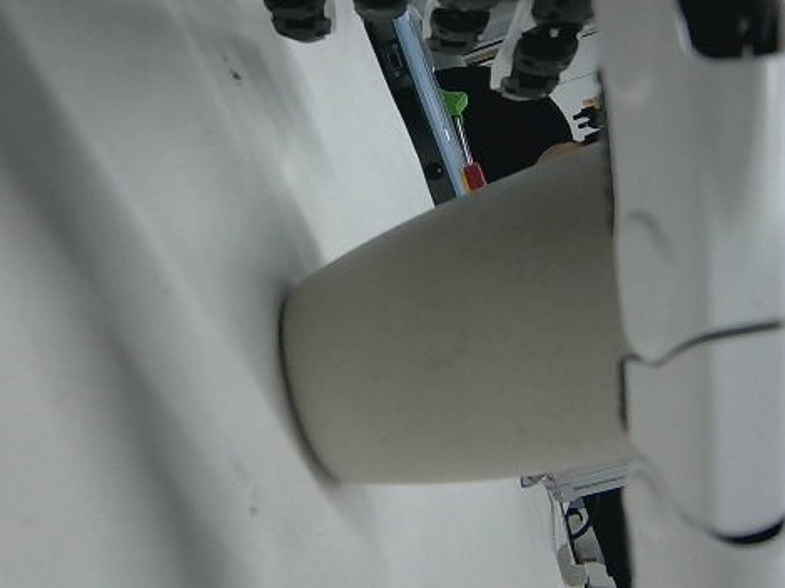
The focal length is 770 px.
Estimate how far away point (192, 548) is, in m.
0.125
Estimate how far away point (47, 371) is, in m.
0.104
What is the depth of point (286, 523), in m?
0.162
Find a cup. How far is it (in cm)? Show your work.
Position in the image: (461, 346)
Edge pixels: (439, 208), (468, 482)
Size in pixels = √((468 − 439)² + (482 − 208)²) = 276 px
Actual size ≈ 6.4 cm
Distance = focal length × actual size / size in pixels = 770 × 6.4 / 276 = 17.9 cm
